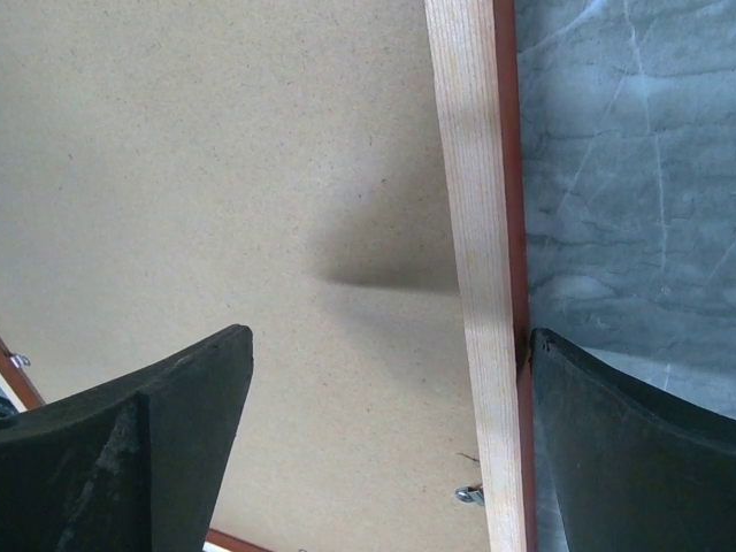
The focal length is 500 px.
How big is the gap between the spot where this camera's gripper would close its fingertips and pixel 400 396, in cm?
5.0

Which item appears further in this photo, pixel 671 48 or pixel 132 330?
pixel 132 330

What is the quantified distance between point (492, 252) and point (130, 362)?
215 millimetres

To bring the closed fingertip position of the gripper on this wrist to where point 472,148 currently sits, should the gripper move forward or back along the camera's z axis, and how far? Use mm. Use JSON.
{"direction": "back", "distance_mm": 31}

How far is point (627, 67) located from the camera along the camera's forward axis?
4.13 inches

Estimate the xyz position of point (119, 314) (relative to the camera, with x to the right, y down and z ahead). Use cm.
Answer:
(-11.7, 1.8, 24.5)

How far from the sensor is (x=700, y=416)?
3.04 inches

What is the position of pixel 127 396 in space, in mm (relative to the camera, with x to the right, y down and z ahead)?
(-43, 22, 93)

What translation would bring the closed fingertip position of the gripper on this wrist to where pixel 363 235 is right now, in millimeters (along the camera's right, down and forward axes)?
(-7, -31, 10)

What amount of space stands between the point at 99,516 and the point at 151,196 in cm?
13.5

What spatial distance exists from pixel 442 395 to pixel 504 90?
11.0cm

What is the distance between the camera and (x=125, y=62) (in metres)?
0.163

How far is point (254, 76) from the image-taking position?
5.77 inches

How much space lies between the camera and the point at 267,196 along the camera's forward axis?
168mm

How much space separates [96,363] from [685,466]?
11.56 inches

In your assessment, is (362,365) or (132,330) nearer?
(362,365)

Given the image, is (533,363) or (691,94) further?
(533,363)

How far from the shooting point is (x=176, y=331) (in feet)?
0.761

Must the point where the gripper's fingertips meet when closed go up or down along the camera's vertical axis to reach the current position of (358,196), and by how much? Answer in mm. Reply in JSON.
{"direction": "up", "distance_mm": 42}

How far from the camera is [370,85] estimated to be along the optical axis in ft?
0.434

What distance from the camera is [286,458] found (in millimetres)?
250

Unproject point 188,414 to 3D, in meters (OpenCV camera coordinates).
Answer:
(-0.038, 0.030, 0.110)

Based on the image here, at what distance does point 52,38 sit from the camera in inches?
6.74

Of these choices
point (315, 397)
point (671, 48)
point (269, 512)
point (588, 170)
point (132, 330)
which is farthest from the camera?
point (269, 512)

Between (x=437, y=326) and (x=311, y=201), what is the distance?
0.190 feet

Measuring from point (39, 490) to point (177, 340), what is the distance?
174 millimetres

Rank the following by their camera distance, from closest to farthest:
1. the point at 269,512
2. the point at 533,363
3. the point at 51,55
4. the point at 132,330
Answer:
the point at 533,363
the point at 51,55
the point at 132,330
the point at 269,512
